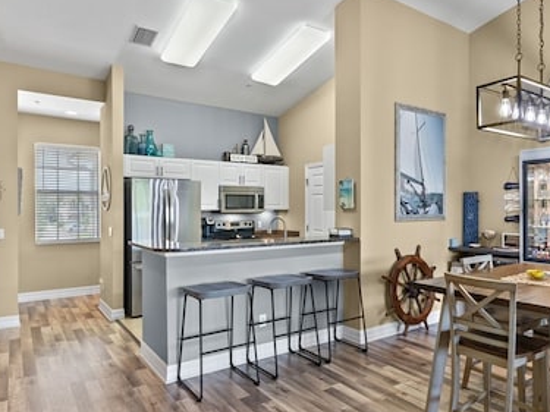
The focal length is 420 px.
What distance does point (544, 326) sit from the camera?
2.72m

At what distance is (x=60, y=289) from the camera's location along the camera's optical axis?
6795mm

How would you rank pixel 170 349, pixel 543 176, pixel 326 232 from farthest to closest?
pixel 326 232, pixel 543 176, pixel 170 349

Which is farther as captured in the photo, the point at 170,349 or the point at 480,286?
the point at 170,349

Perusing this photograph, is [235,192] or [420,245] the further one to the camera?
[235,192]

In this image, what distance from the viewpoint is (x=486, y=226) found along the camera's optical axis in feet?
16.6

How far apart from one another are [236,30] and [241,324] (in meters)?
3.22

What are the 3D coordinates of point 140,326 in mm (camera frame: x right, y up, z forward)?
(-1550, -1414, 5039)

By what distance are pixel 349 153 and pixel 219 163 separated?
2694mm

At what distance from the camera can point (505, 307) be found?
7.99ft

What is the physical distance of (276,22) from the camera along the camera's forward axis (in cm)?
475

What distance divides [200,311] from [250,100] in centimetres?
432

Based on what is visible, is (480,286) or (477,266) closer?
(480,286)

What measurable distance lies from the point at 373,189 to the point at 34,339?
3965 millimetres

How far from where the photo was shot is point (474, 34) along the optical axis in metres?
5.23

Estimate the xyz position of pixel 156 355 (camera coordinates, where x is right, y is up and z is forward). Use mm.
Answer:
(-997, -1285, 3666)

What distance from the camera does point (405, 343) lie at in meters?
4.15

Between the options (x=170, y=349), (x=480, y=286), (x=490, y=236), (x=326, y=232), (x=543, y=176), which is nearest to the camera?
(x=480, y=286)

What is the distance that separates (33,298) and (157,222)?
259 centimetres

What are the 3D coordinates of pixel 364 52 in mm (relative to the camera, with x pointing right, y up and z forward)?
(922, 1549, 4254)

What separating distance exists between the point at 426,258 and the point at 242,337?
2.37m

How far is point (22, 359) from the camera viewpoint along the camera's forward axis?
4.10m

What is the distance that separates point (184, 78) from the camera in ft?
19.7
